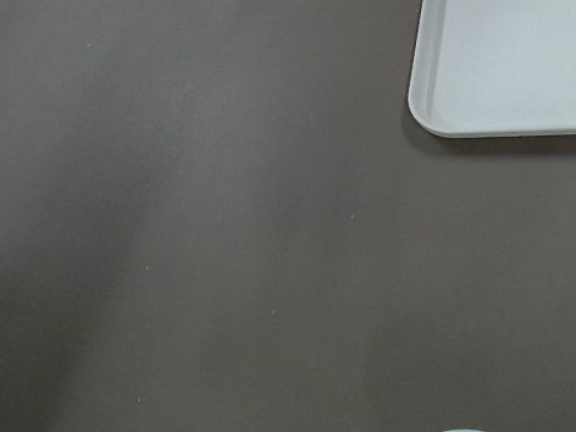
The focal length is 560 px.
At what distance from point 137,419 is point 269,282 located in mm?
119

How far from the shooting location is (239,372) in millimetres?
354

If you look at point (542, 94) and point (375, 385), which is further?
point (542, 94)

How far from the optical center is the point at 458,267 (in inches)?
12.91

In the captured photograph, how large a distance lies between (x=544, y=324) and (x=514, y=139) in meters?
0.119

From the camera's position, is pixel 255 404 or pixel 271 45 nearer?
pixel 255 404

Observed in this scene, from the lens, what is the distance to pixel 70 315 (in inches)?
16.79

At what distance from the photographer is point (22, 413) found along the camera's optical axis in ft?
1.328

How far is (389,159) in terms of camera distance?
0.378 metres

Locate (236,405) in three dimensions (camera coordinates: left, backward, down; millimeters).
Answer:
(31, -346, 114)

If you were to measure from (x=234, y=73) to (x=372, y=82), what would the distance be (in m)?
0.125

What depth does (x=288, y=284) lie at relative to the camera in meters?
0.367

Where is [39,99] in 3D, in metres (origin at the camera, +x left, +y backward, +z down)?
(0.242, -0.563, -0.114)

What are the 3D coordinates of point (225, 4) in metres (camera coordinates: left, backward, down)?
(0.058, -0.521, -0.196)

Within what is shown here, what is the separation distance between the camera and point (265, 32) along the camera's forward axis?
1.583 feet

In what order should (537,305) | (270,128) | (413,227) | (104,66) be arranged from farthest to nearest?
1. (104,66)
2. (270,128)
3. (413,227)
4. (537,305)

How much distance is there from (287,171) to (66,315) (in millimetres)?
194

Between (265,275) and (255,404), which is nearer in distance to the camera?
(255,404)

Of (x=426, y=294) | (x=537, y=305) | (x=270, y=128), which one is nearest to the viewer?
(x=537, y=305)

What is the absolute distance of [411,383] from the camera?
0.310 meters

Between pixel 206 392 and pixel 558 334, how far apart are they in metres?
0.208

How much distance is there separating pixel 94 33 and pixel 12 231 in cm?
21.9

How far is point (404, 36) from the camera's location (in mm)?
421
